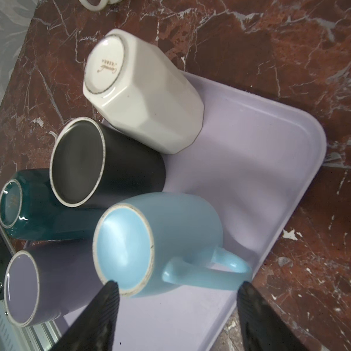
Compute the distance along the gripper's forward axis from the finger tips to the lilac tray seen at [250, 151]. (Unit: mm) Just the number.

127

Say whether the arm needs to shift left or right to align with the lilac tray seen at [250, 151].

right

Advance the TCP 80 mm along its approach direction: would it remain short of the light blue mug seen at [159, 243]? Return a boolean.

false

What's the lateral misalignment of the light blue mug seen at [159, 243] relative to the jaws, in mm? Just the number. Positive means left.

9

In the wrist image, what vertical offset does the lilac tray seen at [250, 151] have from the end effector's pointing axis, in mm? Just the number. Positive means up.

18

